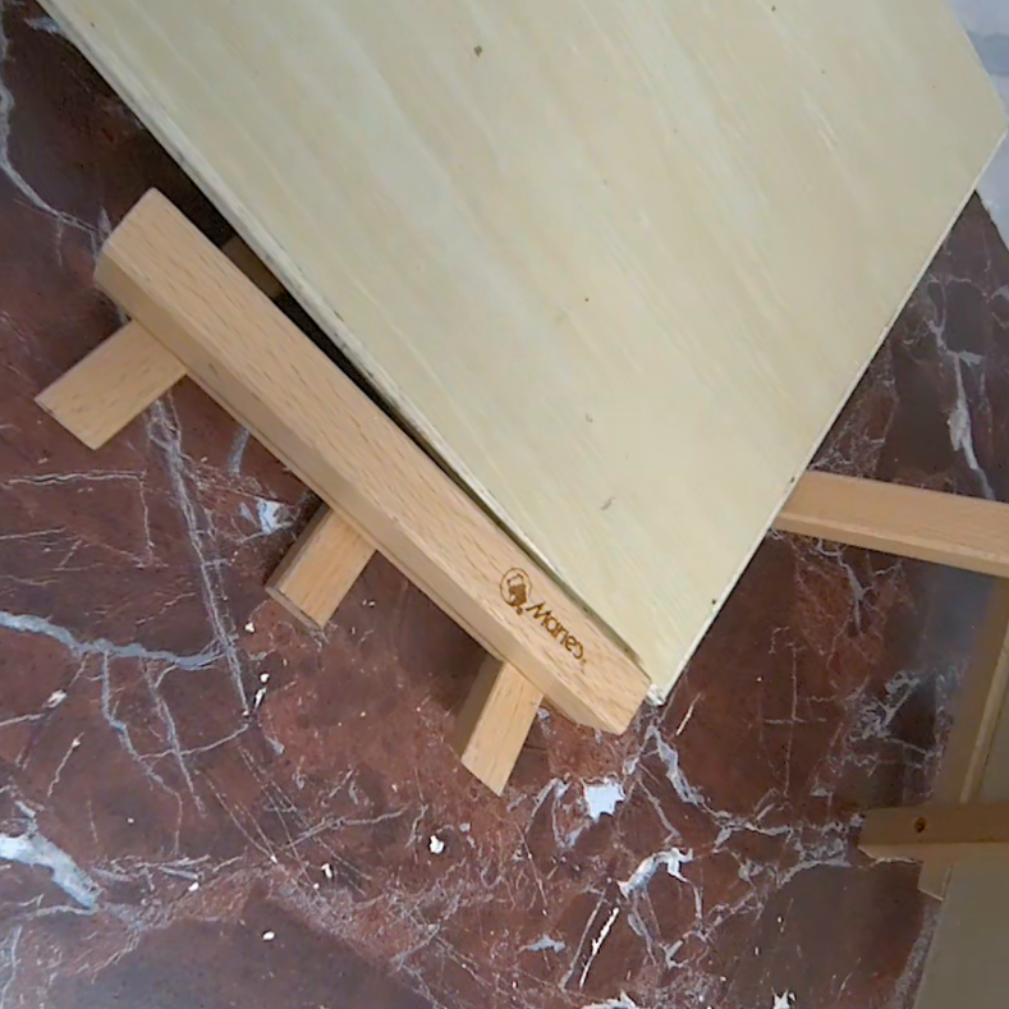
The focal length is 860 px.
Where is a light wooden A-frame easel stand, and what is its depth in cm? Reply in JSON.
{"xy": [205, 329], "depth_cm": 21.0}
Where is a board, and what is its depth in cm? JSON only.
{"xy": [563, 78], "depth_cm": 26.7}
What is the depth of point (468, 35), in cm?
25.0
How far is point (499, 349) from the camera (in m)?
0.257
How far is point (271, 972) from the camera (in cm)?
27.3
